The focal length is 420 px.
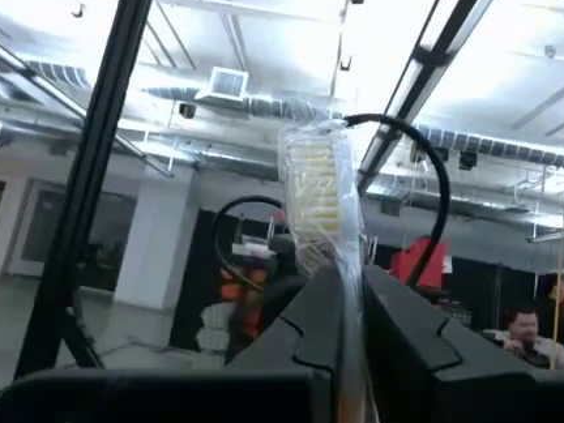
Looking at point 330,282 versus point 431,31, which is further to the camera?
point 431,31

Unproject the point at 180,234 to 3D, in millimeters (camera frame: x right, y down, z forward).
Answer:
(-1170, 265, 4992)

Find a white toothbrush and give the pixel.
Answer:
(315,196)

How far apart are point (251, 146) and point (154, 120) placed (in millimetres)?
1074

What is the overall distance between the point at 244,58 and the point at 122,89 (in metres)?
3.180

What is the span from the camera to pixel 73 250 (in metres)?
0.593

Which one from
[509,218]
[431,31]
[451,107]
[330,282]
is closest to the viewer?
[330,282]

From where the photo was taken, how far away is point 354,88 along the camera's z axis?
3615 millimetres

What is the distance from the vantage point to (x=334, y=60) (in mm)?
3371

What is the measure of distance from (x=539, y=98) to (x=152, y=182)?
4112 mm

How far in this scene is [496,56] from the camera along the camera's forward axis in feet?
9.740

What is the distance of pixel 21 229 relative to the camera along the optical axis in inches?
191.49

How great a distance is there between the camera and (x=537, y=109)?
348.1cm

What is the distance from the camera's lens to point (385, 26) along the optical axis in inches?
111.98

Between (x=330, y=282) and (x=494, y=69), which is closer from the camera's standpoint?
(x=330, y=282)

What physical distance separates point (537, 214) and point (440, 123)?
174.1 centimetres

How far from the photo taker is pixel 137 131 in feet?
16.188

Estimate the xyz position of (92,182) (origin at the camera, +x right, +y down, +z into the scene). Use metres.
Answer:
(-0.269, -0.042, 0.613)
